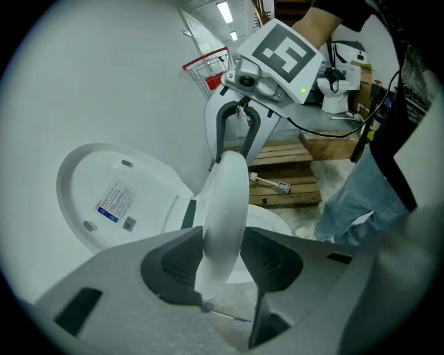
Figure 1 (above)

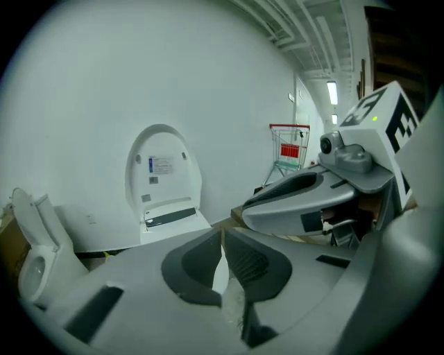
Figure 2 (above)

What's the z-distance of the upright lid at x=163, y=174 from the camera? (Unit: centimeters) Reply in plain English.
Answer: I'd say 58.9 centimetres.
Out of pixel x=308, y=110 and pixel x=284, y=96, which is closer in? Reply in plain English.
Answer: Pixel x=284, y=96 is the nearer one.
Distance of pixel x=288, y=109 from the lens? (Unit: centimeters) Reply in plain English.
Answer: Depth: 137.2 centimetres.
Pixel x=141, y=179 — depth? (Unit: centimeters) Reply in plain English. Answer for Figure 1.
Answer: 38.6 centimetres.
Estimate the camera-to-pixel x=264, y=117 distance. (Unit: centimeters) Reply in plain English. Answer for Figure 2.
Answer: 107.9 centimetres, roughly.
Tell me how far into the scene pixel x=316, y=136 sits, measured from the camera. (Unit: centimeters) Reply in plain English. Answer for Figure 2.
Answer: Around 262.0 centimetres.
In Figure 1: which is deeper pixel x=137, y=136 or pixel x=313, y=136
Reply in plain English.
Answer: That would be pixel x=313, y=136.
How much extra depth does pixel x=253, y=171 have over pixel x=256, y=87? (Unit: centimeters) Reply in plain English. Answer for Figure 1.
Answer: 90.9 centimetres more distance.
